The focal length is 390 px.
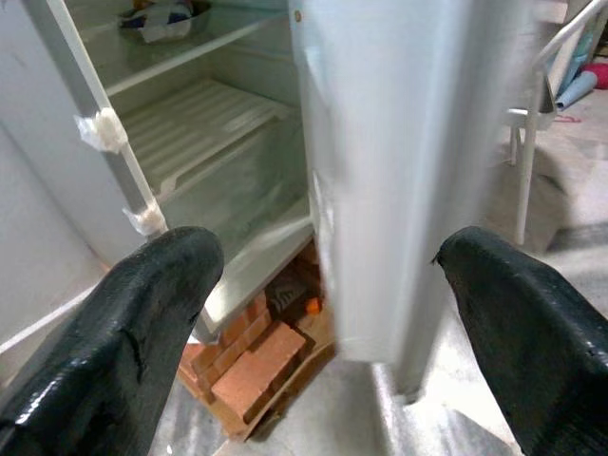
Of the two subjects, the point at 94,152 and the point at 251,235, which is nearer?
the point at 94,152

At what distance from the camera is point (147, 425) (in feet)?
0.22

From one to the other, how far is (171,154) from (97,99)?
0.28m

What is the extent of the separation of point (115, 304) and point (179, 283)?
0.02 meters

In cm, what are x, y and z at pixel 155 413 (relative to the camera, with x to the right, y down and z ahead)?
(-2.8, 3.5, 7.1)

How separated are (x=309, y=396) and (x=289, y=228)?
37.3 centimetres

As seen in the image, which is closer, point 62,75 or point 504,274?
point 504,274

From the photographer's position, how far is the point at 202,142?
66.1 centimetres

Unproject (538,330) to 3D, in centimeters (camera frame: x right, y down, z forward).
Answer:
(4.0, 1.8, 6.6)

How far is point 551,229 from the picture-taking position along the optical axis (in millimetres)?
1080

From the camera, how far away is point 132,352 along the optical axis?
0.200 feet

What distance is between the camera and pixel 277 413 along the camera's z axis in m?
0.78

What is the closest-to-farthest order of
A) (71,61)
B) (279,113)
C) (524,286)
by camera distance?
(524,286) < (71,61) < (279,113)

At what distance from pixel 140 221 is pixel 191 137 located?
0.853 ft

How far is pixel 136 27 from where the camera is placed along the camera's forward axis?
55.0cm

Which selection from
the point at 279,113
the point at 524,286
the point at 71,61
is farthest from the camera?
the point at 279,113

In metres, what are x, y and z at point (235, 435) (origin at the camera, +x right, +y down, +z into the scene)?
(-0.141, 0.429, 0.773)

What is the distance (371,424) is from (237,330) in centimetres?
33.2

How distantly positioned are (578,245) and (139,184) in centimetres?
110.2

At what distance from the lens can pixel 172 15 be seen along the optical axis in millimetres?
571

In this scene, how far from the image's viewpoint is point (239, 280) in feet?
2.14

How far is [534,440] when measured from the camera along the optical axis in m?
0.07

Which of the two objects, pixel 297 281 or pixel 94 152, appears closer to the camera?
pixel 94 152
